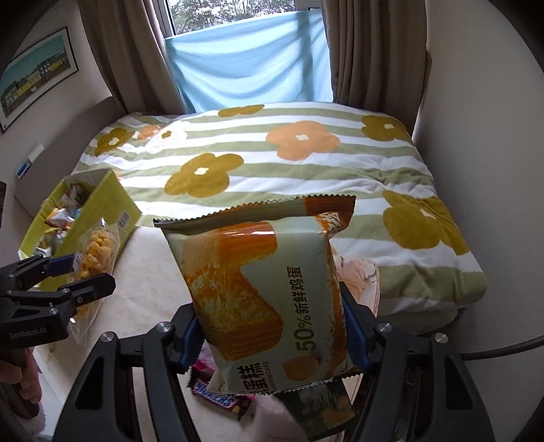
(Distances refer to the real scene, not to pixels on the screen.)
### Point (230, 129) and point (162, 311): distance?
85.8 cm

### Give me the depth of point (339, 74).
83.1 cm

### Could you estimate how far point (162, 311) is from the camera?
24.8 cm

